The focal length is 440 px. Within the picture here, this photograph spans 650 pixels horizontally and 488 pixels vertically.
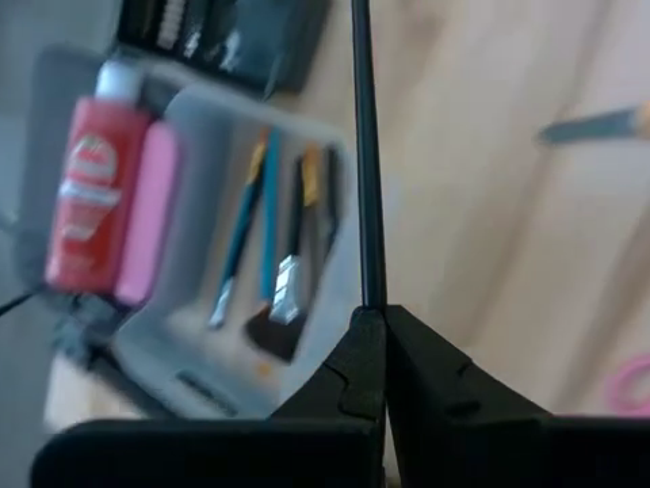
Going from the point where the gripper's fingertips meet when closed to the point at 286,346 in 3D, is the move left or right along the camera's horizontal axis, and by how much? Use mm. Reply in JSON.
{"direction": "left", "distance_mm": 42}

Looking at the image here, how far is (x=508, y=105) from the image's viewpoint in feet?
0.830

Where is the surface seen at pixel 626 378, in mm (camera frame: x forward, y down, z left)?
(232, 74, -165)

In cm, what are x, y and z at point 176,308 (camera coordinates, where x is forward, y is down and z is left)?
(36.2, 5.3, 12.1)

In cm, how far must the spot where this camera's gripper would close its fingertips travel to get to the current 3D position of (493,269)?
17.8

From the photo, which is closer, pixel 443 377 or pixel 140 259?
pixel 443 377

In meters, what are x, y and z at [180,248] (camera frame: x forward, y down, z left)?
(0.330, 0.004, 0.107)

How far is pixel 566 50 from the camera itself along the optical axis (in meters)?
0.237

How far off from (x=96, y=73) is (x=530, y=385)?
358 millimetres

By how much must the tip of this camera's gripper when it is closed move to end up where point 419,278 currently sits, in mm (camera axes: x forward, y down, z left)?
(177, 3, -48)

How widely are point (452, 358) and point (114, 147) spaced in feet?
0.988

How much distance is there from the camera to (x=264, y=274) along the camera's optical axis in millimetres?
334

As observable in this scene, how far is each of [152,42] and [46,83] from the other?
84 millimetres

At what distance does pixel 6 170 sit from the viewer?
211.5 cm

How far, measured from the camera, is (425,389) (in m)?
0.067

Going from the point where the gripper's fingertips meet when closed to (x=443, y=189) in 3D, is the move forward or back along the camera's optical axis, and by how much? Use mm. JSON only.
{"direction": "forward", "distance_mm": 166}

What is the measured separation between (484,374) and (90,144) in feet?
1.034

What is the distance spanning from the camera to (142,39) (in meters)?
0.342

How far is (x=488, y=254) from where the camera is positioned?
0.866 feet

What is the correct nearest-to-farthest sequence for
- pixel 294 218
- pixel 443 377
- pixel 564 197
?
pixel 443 377
pixel 564 197
pixel 294 218

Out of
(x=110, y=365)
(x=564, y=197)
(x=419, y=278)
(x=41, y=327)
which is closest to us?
(x=564, y=197)

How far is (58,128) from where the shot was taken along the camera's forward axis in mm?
340

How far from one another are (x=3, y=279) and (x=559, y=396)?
260.8 cm

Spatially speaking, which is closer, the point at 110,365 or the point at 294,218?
the point at 294,218

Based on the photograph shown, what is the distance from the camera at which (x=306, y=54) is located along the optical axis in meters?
0.303

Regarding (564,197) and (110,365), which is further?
(110,365)

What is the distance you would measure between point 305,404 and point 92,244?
30.9 cm
